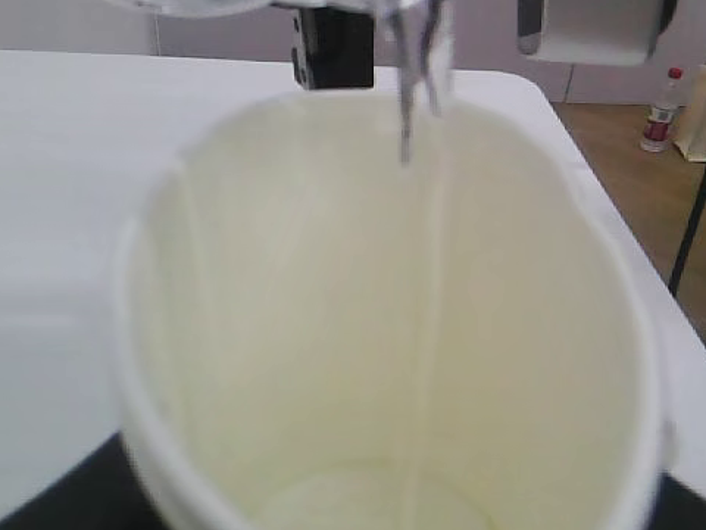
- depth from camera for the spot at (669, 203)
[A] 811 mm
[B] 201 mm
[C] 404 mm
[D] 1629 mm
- D
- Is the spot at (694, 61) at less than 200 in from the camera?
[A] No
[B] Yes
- B
